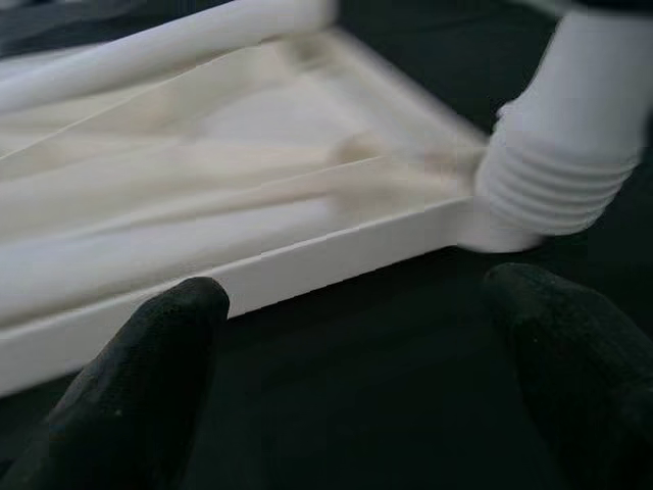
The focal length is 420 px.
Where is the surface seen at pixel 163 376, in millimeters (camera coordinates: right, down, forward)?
(-27, 22, 67)

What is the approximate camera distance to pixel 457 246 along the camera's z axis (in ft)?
0.710

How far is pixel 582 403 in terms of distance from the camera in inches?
2.54

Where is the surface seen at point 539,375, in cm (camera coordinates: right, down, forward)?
(3.8, 2.4, 7.6)

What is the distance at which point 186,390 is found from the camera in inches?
2.85

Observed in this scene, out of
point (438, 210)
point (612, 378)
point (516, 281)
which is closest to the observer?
point (612, 378)

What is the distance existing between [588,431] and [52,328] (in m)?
0.170

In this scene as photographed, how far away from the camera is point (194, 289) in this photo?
88mm

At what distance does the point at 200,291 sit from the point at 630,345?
0.077m

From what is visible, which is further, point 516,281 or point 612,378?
point 516,281

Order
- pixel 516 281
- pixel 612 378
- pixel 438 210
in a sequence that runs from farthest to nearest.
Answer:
pixel 438 210 → pixel 516 281 → pixel 612 378

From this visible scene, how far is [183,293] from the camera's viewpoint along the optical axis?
8.5 cm

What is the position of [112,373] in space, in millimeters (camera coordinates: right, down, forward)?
(-33, 20, 63)

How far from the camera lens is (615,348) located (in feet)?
0.205

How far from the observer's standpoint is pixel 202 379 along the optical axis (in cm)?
8.0

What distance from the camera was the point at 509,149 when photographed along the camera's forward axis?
0.177 meters

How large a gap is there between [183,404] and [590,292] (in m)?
0.074

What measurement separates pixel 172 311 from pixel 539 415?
71 millimetres

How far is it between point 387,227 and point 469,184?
5.5cm

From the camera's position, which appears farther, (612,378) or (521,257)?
(521,257)

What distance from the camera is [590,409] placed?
2.47 inches

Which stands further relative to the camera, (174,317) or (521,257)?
(521,257)

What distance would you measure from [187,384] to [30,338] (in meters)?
0.119
